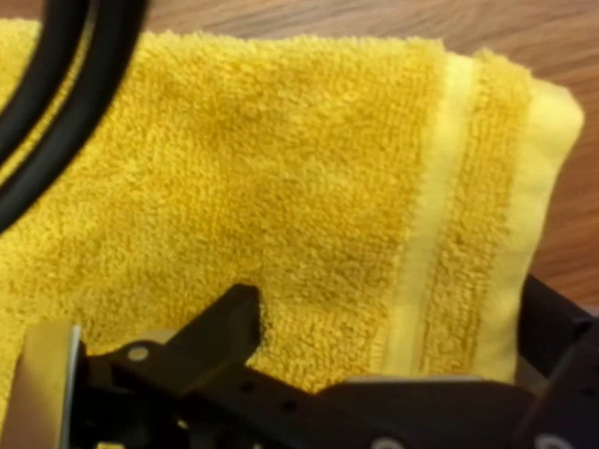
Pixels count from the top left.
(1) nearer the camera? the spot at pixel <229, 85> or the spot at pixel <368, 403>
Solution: The spot at pixel <368, 403>.
